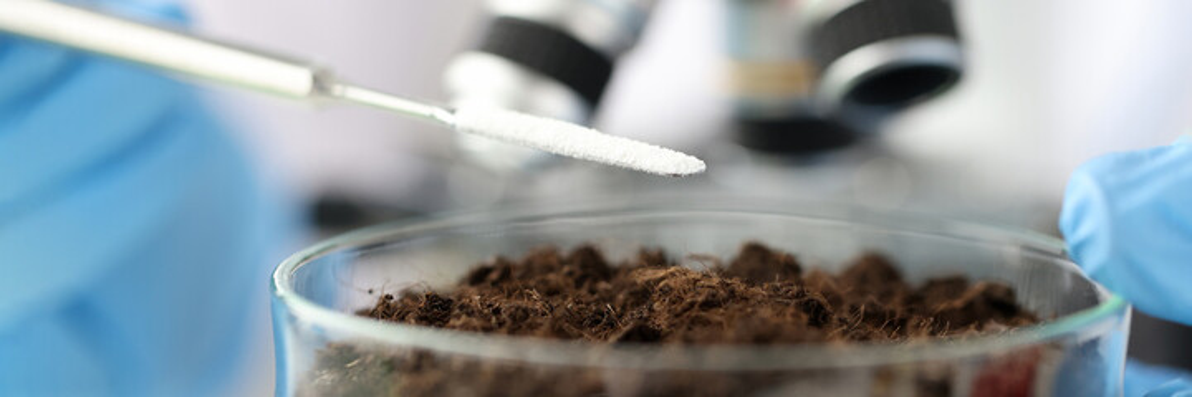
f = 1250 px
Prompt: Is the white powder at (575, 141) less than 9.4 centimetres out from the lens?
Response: no

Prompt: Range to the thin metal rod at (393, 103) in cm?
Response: 13.3 centimetres

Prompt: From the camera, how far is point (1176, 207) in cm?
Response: 12.6 centimetres

